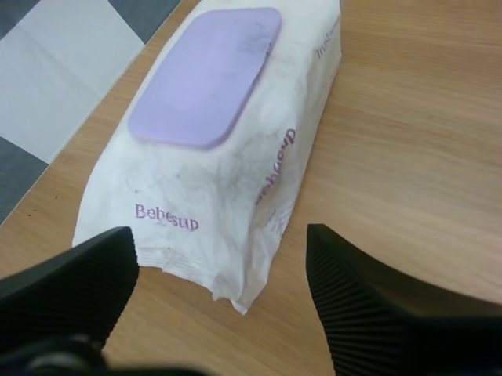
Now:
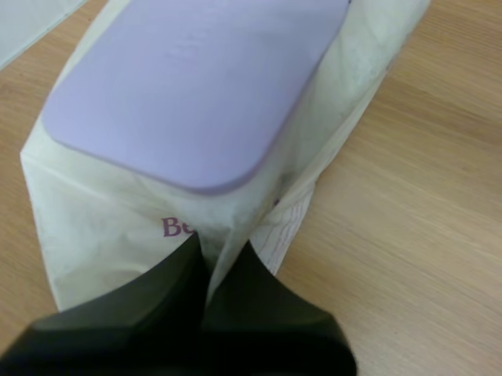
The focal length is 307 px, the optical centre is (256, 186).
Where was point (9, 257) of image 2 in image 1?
hidden
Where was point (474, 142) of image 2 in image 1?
[400, 144]
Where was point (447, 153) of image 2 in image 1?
[375, 157]
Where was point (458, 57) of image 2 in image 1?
[391, 73]
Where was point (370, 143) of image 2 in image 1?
[312, 158]
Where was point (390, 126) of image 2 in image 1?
[328, 142]
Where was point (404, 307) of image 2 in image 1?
hidden
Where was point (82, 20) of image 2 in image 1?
[111, 101]
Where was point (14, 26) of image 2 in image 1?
[71, 116]
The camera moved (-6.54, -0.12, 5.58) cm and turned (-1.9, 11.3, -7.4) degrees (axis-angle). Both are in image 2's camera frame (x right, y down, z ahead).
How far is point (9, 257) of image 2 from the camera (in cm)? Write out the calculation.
Match in image 1: hidden, so can't triangulate
Depth by eye ~ 13.7 cm
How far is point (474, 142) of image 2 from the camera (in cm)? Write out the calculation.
Match in image 1: (400, 144)
Lens distortion: small
Corrected for the turn = (400, 144) rotated by (1.9, -11.3, 7.4) degrees = (337, 151)
Parallax in x = 337 - 474 = -137 px
Pixels from centre = 337 - 256 = 81 px
Depth = (focal length * move right - pixels from centre * move ahead) / parallax = (307 * (-6.54) - 81 * 5.58) / (-137) = (-2007.78 - 451.98) / (-137) = -2459.76 / (-137) = 18.0 cm
